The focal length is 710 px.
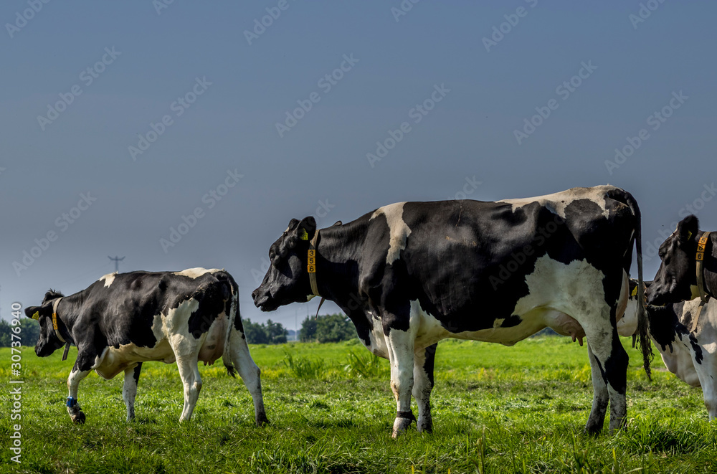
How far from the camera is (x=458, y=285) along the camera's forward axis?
807 centimetres

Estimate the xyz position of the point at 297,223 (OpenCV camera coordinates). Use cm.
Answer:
(-83, -19, 970)

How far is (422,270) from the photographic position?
8.30 metres

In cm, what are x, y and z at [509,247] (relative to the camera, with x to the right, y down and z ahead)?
(169, 12, 788)

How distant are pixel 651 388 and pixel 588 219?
1035 cm

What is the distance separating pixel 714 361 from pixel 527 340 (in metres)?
38.2

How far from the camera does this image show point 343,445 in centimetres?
707

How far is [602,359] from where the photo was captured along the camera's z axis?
297 inches

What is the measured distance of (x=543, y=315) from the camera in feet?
26.0

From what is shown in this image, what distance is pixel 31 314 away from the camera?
14.3 metres

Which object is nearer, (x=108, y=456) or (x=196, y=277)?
(x=108, y=456)

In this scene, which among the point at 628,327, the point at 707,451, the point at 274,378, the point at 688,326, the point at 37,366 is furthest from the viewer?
the point at 37,366

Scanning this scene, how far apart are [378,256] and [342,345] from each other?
42.2m

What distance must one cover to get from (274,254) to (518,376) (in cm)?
1373

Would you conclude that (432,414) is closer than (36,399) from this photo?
Yes

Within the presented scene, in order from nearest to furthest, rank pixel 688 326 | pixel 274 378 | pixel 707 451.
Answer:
pixel 707 451 → pixel 688 326 → pixel 274 378

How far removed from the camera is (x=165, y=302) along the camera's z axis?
11297 mm

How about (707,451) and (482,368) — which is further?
(482,368)

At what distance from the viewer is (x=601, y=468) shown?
612cm

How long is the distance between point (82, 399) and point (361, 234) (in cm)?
946

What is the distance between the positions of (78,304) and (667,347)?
34.2ft

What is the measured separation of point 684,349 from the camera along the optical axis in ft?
37.6

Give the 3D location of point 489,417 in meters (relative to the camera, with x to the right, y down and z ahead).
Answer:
(2.06, 2.85, 11.14)
